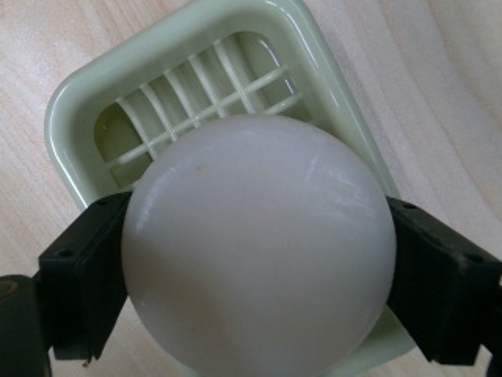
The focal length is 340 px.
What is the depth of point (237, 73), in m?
0.109
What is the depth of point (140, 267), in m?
0.076
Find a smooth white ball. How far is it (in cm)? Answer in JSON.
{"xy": [259, 245], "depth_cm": 7.2}
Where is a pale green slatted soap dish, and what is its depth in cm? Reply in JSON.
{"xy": [234, 58], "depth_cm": 10.7}
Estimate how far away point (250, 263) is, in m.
0.073
